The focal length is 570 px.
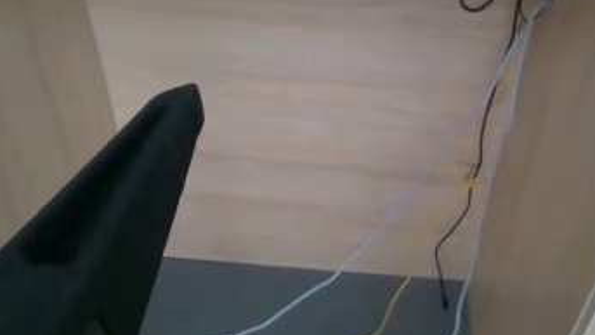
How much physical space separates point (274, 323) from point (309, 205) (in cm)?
25.9

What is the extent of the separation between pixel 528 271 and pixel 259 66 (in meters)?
0.556

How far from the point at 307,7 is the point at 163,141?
82.5 cm

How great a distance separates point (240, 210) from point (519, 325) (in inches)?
24.79

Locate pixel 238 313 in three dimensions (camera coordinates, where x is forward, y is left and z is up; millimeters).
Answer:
(1259, 123, -307)

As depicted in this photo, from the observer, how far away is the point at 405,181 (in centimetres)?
112.0

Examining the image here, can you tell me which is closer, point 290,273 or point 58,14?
point 58,14

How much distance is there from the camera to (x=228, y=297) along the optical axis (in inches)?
50.52

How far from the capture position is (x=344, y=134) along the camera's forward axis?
3.489 feet

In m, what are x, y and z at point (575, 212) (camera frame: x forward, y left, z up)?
(0.659, -0.337, -0.057)

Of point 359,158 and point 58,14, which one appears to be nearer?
point 58,14

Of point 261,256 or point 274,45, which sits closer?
point 274,45

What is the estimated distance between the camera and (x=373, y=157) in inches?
42.95

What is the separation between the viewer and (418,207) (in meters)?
1.163

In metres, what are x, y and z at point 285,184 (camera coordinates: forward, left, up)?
(1.182, 0.025, -0.035)

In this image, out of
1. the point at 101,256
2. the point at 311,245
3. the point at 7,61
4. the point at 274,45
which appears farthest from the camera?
the point at 311,245

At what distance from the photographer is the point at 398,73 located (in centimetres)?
95.4

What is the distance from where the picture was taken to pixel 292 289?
1.284m

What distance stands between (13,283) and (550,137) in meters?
0.770

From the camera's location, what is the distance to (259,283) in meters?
1.297

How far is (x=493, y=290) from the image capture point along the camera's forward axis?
102.0 cm

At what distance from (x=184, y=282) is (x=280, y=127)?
1.489 feet

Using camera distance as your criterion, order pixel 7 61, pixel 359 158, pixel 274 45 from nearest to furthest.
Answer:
pixel 7 61 < pixel 274 45 < pixel 359 158
